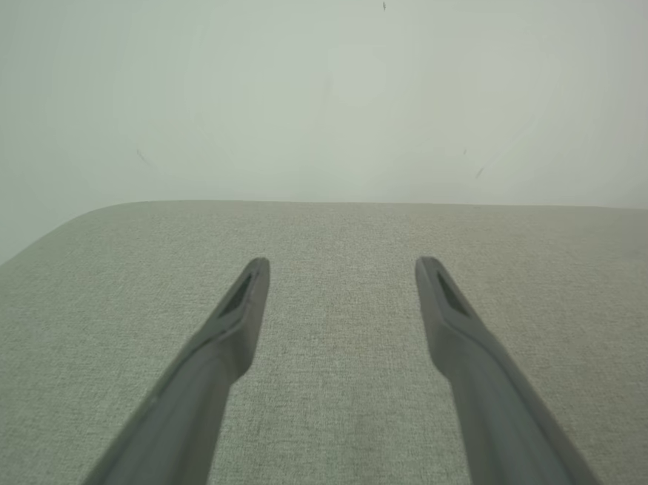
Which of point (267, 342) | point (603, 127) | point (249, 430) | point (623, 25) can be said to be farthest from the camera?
point (603, 127)

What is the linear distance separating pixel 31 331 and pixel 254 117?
0.451 metres

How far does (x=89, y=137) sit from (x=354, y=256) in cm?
55.4

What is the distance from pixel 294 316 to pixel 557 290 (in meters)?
0.226

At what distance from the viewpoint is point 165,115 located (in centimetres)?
60.9

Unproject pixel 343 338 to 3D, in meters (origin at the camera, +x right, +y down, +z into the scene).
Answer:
(0.015, 0.069, 0.252)

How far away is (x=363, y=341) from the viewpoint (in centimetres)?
24.8

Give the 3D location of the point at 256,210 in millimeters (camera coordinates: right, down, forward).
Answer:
(-85, -41, 460)

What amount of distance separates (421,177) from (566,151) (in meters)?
0.258

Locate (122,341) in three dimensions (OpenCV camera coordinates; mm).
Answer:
(-146, 72, 258)

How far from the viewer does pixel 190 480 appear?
0.195ft

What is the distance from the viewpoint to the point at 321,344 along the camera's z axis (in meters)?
0.248

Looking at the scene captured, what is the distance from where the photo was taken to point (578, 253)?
0.349 metres

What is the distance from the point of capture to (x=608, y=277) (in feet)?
1.021

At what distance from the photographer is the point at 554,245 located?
36.3cm

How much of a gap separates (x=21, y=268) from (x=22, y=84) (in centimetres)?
41.2

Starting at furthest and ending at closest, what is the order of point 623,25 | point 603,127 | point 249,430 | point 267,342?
point 603,127, point 623,25, point 267,342, point 249,430

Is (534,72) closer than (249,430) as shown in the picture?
No

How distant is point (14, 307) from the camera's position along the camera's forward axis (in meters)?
0.303

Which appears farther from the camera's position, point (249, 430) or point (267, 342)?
point (267, 342)

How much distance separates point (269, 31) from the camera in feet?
1.819

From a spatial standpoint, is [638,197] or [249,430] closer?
[249,430]

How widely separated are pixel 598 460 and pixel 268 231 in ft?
1.096
